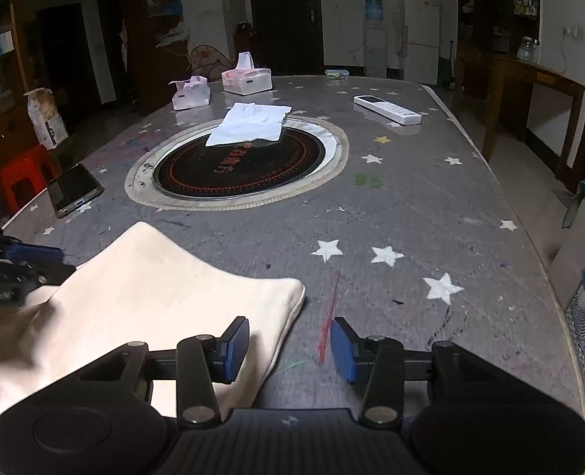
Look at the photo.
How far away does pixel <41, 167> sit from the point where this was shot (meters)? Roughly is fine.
1.40 meters.
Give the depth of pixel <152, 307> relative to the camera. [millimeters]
194 millimeters.
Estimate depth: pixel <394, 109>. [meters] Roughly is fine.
0.49 meters.
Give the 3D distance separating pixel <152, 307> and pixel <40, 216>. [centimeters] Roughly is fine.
31 centimeters.
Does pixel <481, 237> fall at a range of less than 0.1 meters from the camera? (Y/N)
N.
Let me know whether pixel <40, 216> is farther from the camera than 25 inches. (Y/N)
N.
